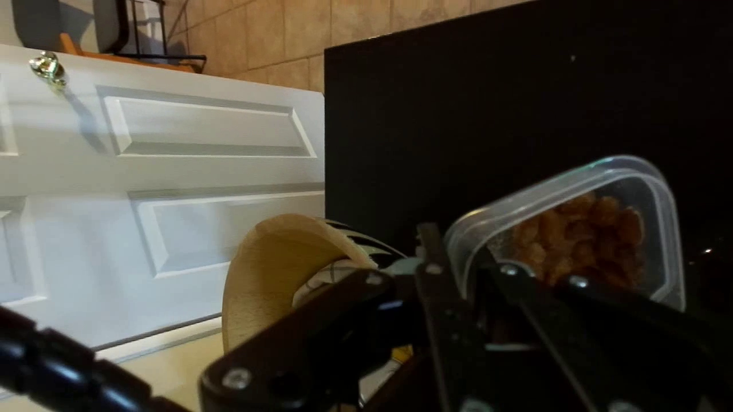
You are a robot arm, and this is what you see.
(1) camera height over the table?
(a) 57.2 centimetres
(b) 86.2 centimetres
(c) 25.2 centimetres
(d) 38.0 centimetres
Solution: d
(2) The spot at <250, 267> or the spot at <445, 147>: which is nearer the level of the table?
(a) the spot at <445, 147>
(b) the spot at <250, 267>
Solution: a
